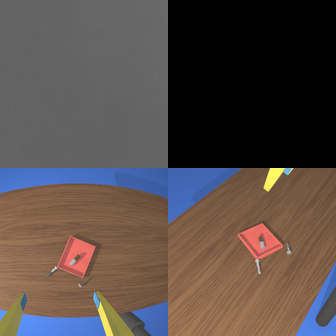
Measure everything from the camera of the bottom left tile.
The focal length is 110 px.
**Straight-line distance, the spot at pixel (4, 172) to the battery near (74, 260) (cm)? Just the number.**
223.7

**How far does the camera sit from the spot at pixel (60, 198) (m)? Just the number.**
0.448

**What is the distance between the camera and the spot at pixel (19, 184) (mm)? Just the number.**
1338

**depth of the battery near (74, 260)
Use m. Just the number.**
0.419

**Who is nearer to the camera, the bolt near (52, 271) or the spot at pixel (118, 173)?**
bolt near (52, 271)

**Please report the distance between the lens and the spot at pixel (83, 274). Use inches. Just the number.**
16.6

